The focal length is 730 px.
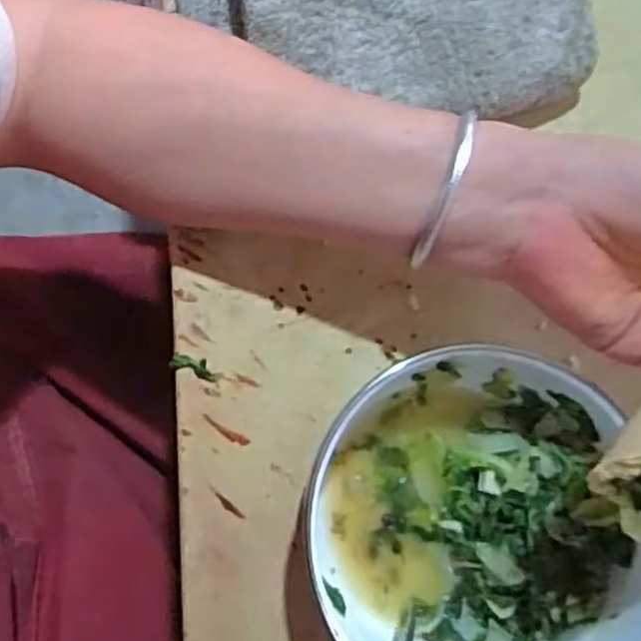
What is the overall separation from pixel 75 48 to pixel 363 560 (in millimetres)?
264

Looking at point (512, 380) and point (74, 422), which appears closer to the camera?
point (512, 380)

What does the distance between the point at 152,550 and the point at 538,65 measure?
0.379 m

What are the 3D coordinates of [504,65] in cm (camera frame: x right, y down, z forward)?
(8.8, -12.7, 36.3)

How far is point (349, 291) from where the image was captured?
14.83 inches

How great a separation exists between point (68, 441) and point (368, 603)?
0.237 metres

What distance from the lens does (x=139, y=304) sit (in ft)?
1.766

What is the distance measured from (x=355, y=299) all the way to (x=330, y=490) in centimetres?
9.1

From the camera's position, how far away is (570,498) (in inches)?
13.88

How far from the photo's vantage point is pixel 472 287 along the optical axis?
1.261ft

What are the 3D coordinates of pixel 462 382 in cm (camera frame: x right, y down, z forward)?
(6.3, 2.6, 36.8)

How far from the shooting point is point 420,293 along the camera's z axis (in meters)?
0.381

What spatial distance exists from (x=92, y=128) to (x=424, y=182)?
0.144 m

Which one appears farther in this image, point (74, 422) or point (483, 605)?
point (74, 422)

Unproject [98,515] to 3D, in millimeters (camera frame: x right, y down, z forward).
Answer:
(-150, 127, 489)

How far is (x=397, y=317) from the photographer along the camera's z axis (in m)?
0.378

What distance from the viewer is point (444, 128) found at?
30.3cm

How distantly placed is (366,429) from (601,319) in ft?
0.373

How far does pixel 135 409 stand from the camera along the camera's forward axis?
0.504m

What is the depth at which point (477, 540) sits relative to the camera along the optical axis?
35.2cm

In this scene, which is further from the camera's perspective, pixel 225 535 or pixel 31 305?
pixel 31 305
